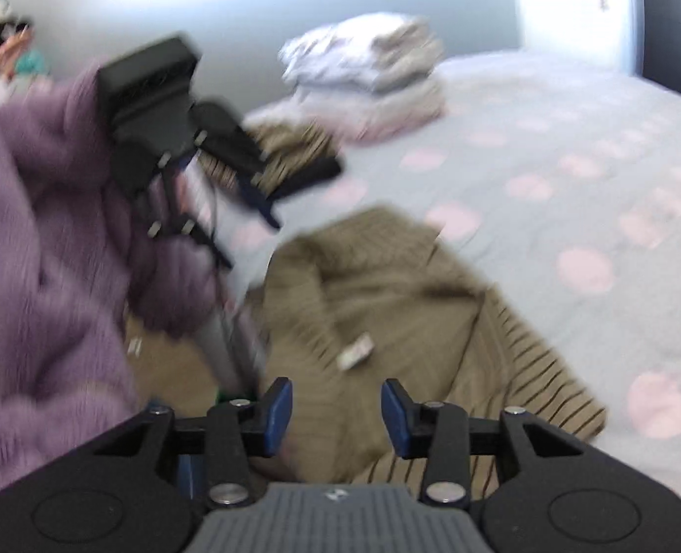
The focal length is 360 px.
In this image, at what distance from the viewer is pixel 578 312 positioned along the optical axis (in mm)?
317

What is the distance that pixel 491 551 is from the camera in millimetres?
40

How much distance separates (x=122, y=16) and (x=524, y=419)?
80.00 inches

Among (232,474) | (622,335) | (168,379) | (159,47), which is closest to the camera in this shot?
(232,474)

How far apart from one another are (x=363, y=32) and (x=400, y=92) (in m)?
0.135

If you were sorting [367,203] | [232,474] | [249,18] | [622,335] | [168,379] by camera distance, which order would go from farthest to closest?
[249,18] → [168,379] → [367,203] → [622,335] → [232,474]

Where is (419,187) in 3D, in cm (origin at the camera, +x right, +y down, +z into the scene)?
(11.7, -13.4, 53.6)

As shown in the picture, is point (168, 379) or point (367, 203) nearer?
point (367, 203)

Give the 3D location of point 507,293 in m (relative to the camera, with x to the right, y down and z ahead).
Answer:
(0.172, 0.016, 0.355)

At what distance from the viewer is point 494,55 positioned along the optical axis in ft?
4.149

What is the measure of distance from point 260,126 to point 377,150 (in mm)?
246

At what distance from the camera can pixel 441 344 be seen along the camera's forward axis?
0.971 ft

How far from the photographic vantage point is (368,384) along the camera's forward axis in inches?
11.35

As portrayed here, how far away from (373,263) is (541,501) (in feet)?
1.112

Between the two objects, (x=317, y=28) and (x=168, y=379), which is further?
(x=317, y=28)

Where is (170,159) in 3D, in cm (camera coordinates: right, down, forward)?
(-12.6, -8.9, 24.7)

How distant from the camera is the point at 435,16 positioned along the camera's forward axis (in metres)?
1.834

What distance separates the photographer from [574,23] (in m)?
1.689

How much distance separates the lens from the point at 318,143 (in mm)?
595

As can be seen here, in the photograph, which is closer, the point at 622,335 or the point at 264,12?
the point at 622,335

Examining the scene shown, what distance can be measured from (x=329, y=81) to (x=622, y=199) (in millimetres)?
549

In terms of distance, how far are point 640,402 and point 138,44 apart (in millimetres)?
2057

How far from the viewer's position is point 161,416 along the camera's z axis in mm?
80
